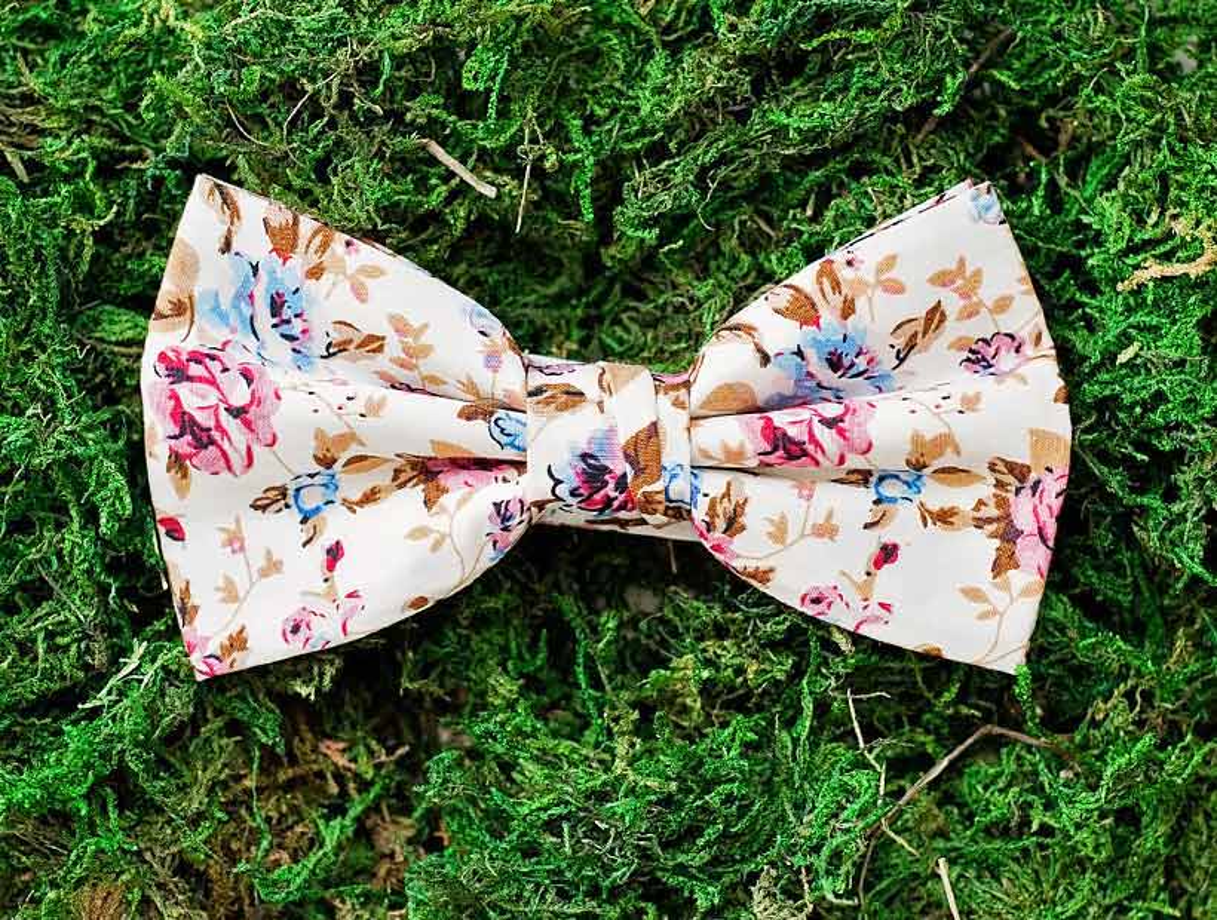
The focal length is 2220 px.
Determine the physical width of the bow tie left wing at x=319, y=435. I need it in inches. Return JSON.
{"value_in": 1.9}
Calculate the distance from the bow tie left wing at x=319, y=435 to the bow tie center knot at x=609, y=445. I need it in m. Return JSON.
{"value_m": 0.038}
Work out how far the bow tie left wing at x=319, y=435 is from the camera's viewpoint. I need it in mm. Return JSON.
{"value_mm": 288}
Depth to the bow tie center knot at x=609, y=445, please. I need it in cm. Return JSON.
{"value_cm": 28.4}
